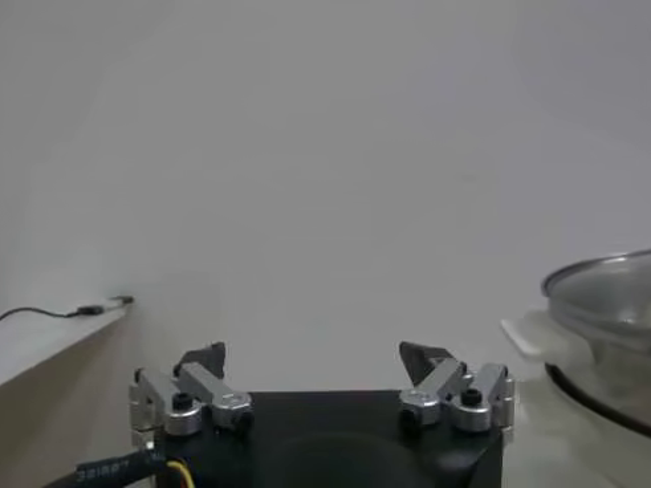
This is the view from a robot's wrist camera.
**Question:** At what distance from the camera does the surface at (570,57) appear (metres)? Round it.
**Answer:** 0.62 m

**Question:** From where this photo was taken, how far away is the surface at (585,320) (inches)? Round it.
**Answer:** 13 in

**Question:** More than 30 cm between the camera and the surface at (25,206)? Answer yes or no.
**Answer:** Yes

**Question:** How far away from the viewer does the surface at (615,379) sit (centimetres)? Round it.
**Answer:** 31 cm

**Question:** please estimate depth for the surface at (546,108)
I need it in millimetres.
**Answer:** 628 mm

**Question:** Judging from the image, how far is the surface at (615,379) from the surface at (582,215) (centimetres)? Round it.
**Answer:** 40 cm

